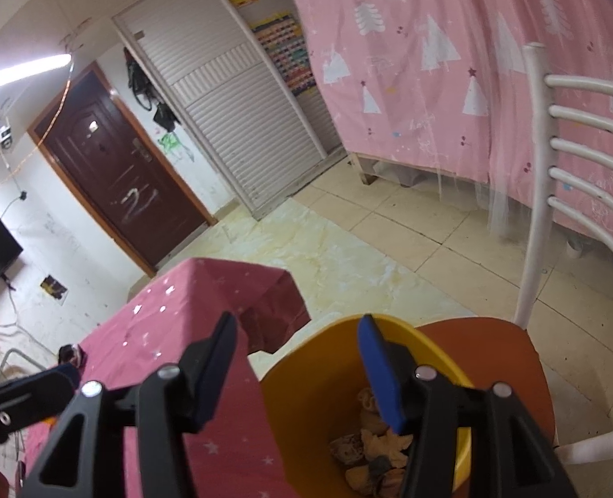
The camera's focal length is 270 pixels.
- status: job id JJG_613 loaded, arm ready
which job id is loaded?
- it's JJG_613
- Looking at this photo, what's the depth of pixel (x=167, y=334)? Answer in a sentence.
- The depth is 245 millimetres.
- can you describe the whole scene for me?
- it's a tilted view of a room with a tiled floor, a dark brown door and a pale slatted sliding door in the background. up close there's a table with a pink cloth, a yellow bucket with some crumpled stuff in it, and a chair with a white metal frame. a pink curtain with white tree shapes hangs at the upper right, and black gripper fingers stick up from the bottom.
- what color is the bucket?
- the bucket is yellow.
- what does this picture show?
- a gripper's view of a home interior with a yellow container sitting between a cloth-covered table and a chair.
